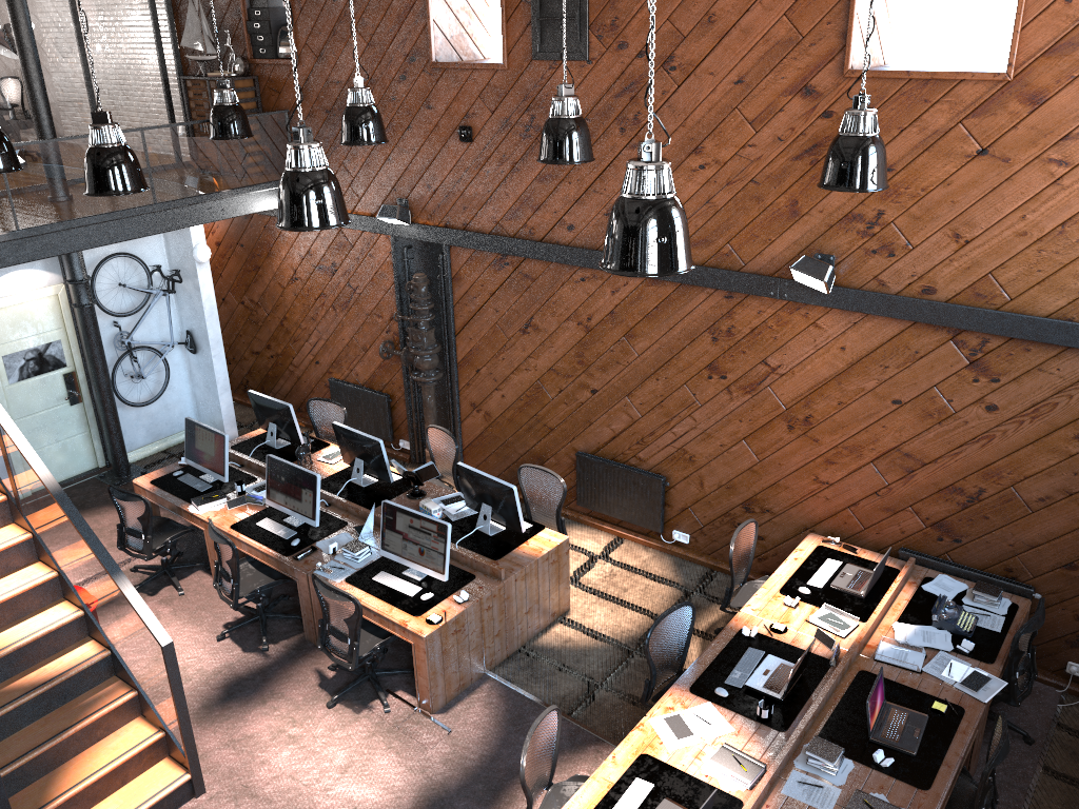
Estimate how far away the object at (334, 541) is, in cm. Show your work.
Edge pixels: (320, 550), (351, 535)
Real size ≈ 29.6 cm
Size in pixels = sqrt((351 - 320)^2 + (550 - 535)^2) = 34 px
Focal length ≈ 930 px
Depth = focal length * real size / size in pixels = 930 * 29.6 / 34 = 809.6 cm
